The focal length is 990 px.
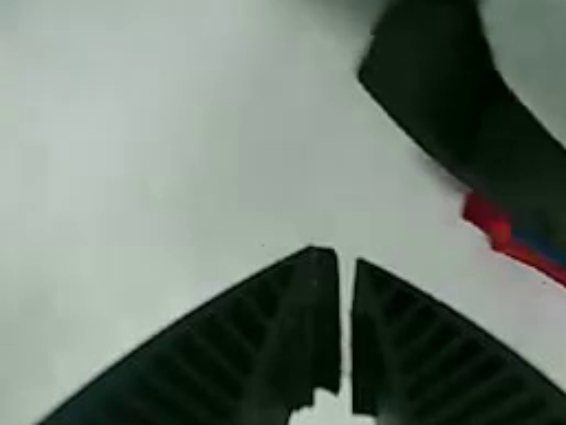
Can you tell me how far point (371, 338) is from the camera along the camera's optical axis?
12.3 cm

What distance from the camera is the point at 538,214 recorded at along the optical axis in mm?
138

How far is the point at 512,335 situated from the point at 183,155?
0.076 metres

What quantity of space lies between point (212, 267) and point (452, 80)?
0.241ft

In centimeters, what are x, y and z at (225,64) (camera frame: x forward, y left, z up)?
(19.0, 1.1, 2.8)

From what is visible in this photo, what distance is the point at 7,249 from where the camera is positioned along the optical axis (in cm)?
20.0

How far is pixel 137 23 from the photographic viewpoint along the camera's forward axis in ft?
0.619

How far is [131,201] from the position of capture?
19.7 centimetres

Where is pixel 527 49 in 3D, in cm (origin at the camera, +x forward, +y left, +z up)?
(12.3, -3.1, 2.1)

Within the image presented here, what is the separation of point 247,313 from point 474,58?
0.053 metres

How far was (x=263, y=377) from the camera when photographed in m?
0.110

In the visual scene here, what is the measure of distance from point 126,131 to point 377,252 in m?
0.054

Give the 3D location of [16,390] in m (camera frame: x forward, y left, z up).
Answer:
(0.207, 0.052, -0.035)

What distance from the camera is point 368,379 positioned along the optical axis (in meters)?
0.125

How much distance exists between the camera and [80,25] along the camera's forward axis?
18.9 cm

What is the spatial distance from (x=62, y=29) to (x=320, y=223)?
0.061m

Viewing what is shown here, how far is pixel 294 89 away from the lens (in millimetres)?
191

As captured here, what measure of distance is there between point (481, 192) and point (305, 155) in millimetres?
54
